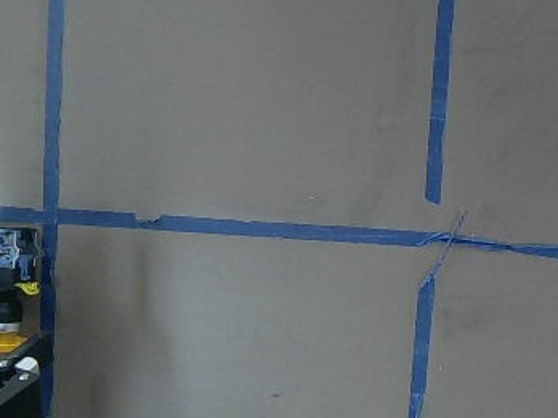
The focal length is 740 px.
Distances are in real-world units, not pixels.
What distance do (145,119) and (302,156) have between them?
0.101 m

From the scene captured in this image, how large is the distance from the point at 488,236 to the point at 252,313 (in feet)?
0.522

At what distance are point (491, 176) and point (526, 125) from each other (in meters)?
0.038

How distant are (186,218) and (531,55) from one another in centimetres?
23.9

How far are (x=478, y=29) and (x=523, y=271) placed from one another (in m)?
0.154

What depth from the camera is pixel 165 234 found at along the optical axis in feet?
1.605

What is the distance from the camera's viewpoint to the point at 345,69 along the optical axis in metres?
0.471

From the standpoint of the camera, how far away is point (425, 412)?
1.545 feet

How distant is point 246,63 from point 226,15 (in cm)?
3.1

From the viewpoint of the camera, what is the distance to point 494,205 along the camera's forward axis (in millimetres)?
461

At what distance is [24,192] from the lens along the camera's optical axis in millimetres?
500

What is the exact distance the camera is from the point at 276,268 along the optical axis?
480mm

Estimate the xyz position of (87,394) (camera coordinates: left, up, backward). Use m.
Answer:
(0.125, -0.123, -0.500)

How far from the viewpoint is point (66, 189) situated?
49.7cm

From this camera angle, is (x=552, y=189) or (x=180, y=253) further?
(x=180, y=253)

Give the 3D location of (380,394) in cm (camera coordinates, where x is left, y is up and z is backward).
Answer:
(-6.6, -12.1, -47.4)

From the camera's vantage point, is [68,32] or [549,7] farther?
[68,32]

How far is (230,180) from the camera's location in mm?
482

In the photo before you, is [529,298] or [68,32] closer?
[529,298]

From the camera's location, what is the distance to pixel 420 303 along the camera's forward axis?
46.9 centimetres

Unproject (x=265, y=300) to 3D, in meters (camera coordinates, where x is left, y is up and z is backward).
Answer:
(0.009, -0.059, -0.482)
